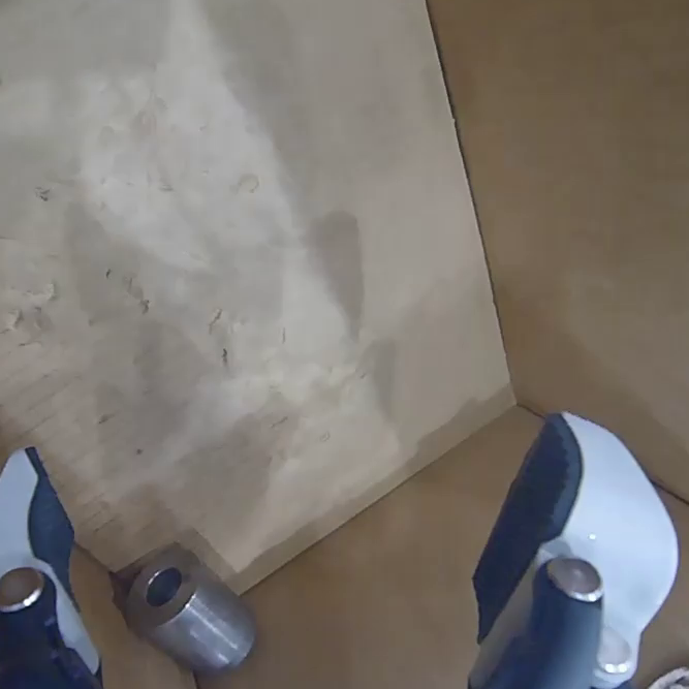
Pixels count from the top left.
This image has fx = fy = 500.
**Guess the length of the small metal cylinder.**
Maybe 6.6 centimeters.

